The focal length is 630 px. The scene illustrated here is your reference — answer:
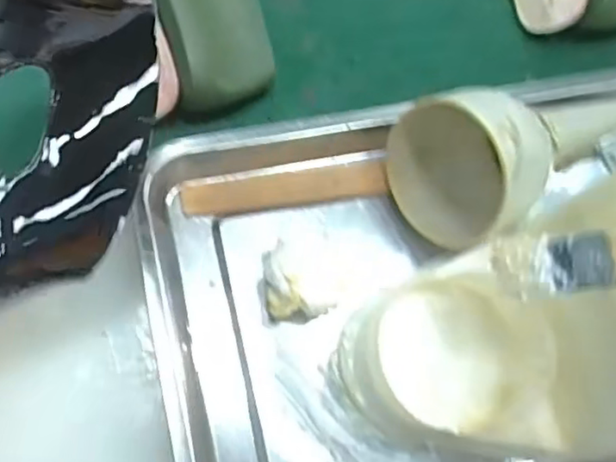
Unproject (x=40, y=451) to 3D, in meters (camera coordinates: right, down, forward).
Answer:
(-0.164, 0.134, 0.359)

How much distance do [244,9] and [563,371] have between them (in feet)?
1.082

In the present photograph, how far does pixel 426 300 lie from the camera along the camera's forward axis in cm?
40.4

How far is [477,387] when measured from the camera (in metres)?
0.384

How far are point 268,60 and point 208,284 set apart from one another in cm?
19.0

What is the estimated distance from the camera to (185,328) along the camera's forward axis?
1.283 feet

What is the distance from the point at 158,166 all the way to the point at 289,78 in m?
0.159

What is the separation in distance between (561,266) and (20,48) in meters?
0.279

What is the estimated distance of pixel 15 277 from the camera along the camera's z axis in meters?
0.290

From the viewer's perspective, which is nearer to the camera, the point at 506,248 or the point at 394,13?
the point at 506,248

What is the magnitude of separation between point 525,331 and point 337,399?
114mm

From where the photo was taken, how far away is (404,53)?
546 millimetres

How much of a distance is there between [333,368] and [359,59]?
262mm

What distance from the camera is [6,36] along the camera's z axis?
31.8 centimetres

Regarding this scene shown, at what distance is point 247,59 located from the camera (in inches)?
18.97

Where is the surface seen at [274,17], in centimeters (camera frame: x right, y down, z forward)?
(-3.3, -17.6, 53.1)

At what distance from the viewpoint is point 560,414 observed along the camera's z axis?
36.8 centimetres

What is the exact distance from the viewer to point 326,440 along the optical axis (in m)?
0.395

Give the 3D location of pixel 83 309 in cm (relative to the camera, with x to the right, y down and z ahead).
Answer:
(-14.3, 5.0, 37.8)
